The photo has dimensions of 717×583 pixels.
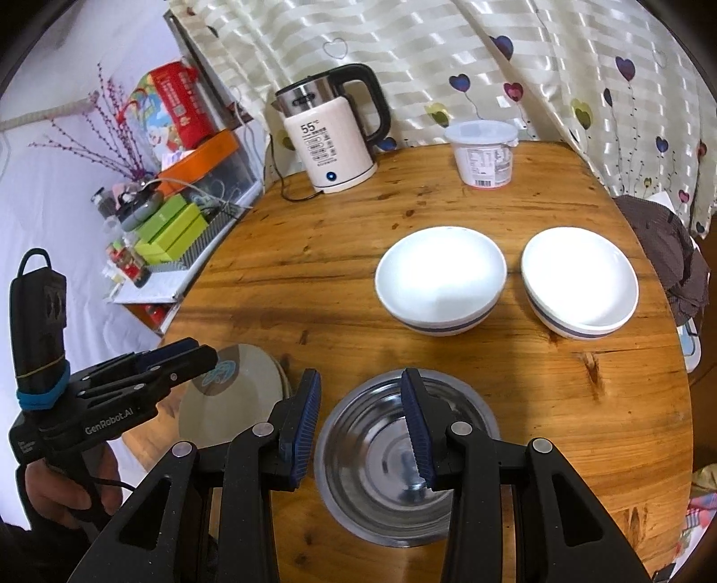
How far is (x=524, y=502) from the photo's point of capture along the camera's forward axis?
0.05 m

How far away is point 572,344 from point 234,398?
33.8 cm

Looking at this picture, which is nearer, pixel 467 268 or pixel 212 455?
pixel 212 455

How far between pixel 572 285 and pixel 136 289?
3.410ft

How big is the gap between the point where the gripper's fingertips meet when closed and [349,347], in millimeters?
150

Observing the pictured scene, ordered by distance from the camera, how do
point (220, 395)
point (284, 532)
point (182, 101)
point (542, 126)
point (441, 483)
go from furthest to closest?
point (182, 101)
point (542, 126)
point (220, 395)
point (284, 532)
point (441, 483)

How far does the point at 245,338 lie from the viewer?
343 millimetres

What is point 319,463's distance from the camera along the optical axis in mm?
174

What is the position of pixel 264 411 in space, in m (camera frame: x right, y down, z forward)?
(-0.087, 0.100, 0.234)

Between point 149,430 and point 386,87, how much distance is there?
76.1 cm

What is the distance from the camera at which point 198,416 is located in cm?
25.8

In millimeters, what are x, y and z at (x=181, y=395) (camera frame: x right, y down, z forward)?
(-252, 130, 321)

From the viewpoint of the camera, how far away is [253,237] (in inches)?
20.47

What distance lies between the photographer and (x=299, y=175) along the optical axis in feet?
2.22

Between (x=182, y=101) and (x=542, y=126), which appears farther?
(x=182, y=101)

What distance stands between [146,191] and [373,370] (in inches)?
28.14

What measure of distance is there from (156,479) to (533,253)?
0.881 ft

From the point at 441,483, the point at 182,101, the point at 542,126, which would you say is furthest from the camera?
the point at 182,101

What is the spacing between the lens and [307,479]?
0.670 ft

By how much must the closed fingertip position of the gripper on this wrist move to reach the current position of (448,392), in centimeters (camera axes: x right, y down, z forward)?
(6.4, 2.6, 5.3)

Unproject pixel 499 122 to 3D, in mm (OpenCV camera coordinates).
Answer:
(228, -294, 329)

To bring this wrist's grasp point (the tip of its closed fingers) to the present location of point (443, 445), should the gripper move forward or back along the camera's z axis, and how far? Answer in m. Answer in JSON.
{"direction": "back", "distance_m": 0.057}

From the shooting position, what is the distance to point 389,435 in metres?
0.20

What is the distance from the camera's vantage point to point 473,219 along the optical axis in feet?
1.10

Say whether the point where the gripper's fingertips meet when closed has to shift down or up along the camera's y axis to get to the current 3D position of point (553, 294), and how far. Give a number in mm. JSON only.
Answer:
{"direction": "up", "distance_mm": 45}

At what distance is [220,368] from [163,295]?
42.5cm

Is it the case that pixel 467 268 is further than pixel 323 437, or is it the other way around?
pixel 467 268
